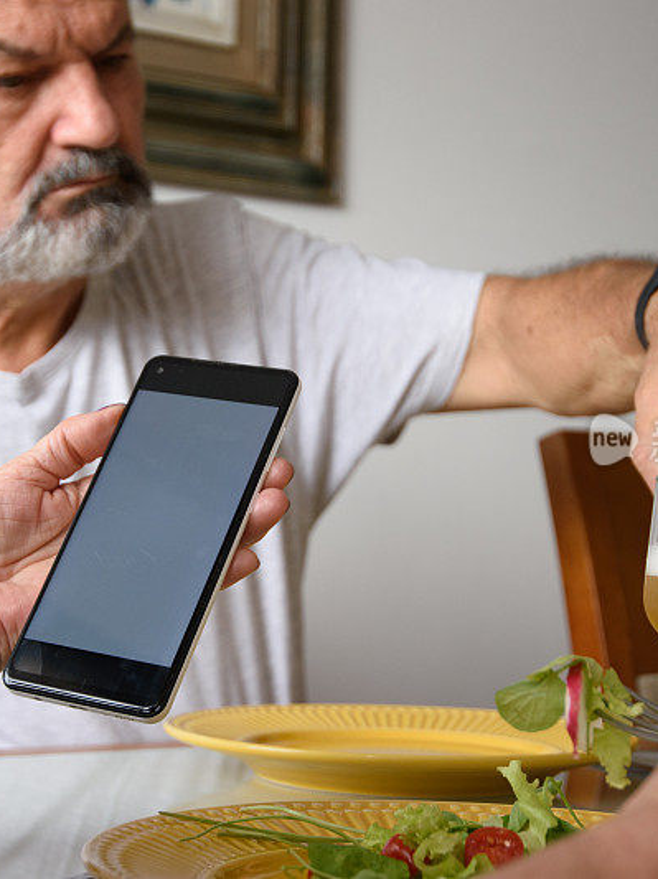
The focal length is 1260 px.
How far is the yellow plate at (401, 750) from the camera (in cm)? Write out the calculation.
Endpoints: (178, 742), (584, 758)
True size ≈ 25.3 cm
Size in pixels = √((584 − 178)² + (758 − 742)²) = 406 px
Distance = focal length × true size / size in pixels = 1260 × 25.3 / 406 = 78.5 cm
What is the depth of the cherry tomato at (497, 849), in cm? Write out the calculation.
Endpoints: (463, 848), (524, 848)
True size ≈ 2.3 cm
Size in pixels = 524 − 463 = 61 px
Distance = focal length × true size / size in pixels = 1260 × 2.3 / 61 = 47.5 cm
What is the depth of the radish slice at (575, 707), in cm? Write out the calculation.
Endpoints: (574, 663), (579, 753)
True size ≈ 4.6 cm
Size in pixels = √((579 − 574)² + (753 − 663)²) = 90 px
Distance = focal length × true size / size in pixels = 1260 × 4.6 / 90 = 64.4 cm
